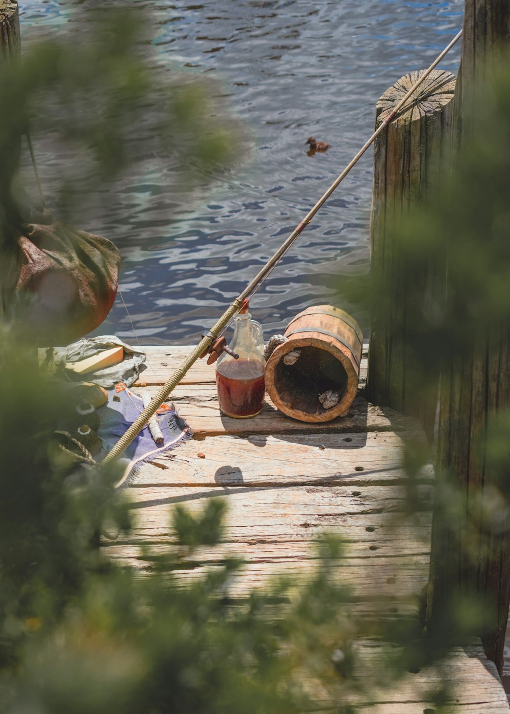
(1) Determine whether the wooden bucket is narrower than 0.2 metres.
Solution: No.
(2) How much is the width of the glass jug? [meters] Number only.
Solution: 0.12
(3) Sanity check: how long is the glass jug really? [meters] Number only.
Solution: 0.30
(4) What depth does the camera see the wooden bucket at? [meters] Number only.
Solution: 3.36
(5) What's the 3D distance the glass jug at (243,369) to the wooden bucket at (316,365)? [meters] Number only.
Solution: 0.25
